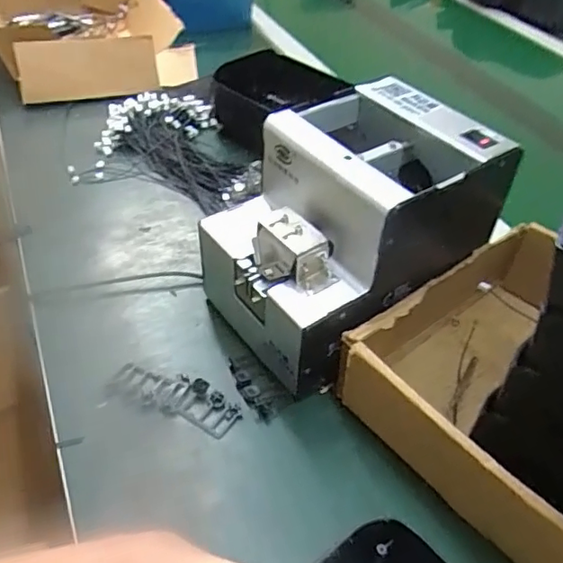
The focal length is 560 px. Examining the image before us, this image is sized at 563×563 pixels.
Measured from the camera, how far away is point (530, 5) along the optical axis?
3.345ft

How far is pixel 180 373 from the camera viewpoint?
39.7cm

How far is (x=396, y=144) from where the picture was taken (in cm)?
38.1

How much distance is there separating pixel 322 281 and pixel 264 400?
0.306ft

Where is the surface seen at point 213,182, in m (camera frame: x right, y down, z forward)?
(-0.068, -0.099, 0.560)

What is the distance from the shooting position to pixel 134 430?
1.204 feet

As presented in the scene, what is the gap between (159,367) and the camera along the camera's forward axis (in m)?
0.403

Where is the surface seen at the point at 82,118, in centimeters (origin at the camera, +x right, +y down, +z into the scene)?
(-23.5, -19.2, 66.2)

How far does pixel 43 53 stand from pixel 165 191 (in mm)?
265

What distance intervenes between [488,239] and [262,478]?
236 mm

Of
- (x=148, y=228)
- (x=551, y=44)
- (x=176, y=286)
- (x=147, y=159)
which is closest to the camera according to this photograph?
(x=176, y=286)

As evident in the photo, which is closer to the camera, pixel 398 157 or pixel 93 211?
pixel 398 157

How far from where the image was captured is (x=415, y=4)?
1.272m

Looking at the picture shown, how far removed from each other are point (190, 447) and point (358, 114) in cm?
26.8

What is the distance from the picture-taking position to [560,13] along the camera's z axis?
39.73 inches

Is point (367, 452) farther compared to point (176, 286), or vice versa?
point (176, 286)

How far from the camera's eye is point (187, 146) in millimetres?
600

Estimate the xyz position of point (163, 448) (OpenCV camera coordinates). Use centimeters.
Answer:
(-7.5, 10.6, 35.8)

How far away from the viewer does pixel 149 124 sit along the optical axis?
0.613 m

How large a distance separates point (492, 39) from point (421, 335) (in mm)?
936

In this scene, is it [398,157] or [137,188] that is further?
[137,188]

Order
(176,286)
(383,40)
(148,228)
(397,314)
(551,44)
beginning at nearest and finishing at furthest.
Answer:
(397,314)
(176,286)
(148,228)
(551,44)
(383,40)

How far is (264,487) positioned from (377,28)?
4.350ft
